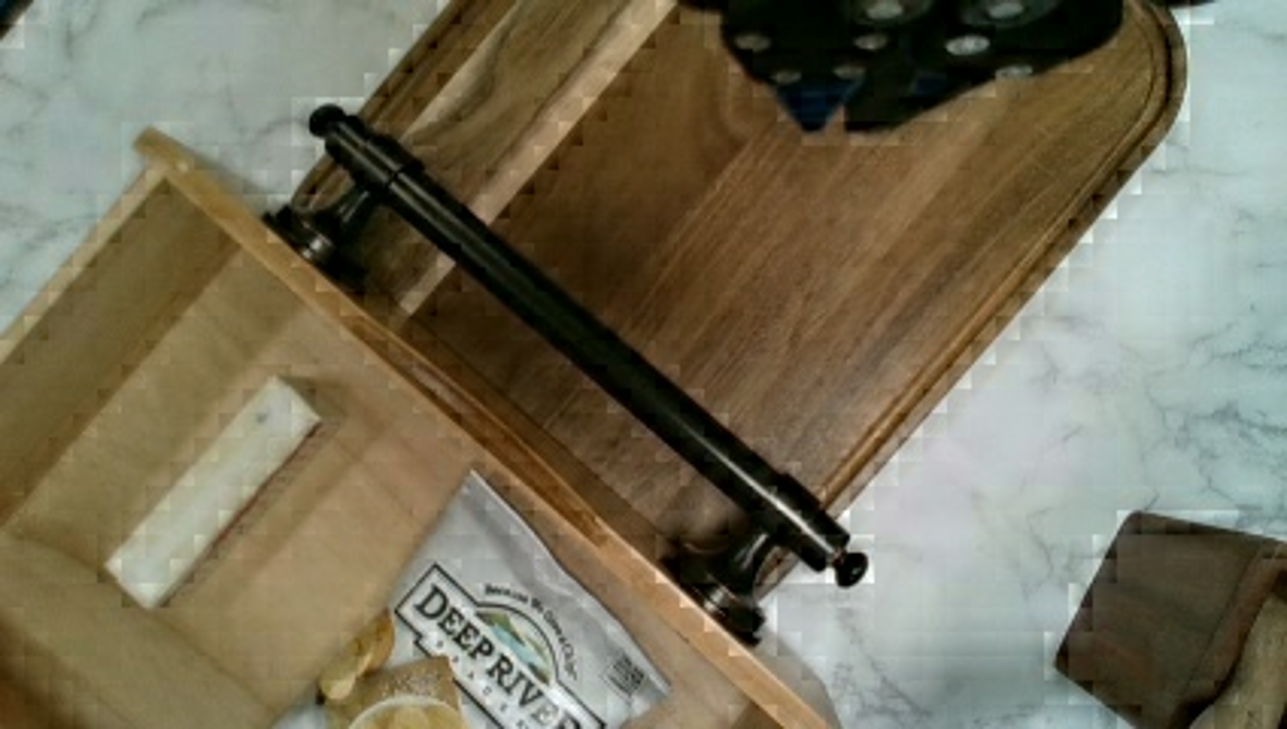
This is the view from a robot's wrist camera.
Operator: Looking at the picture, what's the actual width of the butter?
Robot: The butter: about 2.9 cm.
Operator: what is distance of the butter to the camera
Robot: About 42.4 cm.
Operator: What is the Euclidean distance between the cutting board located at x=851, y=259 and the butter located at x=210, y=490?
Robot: The distance is about 31.3 cm.
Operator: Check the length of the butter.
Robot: Looks like 11.8 cm.
